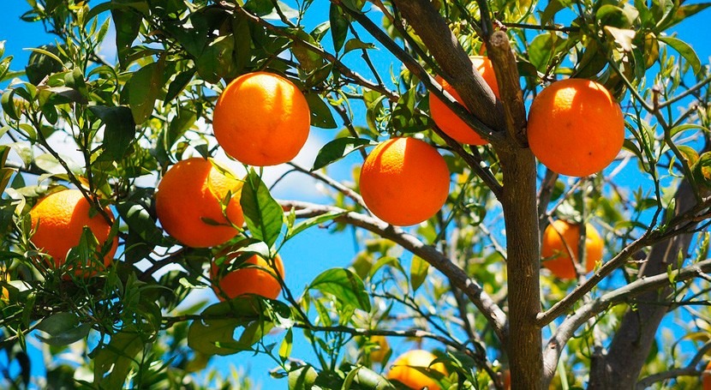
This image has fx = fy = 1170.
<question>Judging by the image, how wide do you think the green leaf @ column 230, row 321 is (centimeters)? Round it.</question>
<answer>5cm</answer>
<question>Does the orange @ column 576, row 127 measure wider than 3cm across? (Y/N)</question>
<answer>Y</answer>
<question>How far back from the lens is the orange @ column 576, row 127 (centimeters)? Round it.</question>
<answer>85cm</answer>
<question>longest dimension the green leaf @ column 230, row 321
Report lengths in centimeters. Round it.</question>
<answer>9cm</answer>
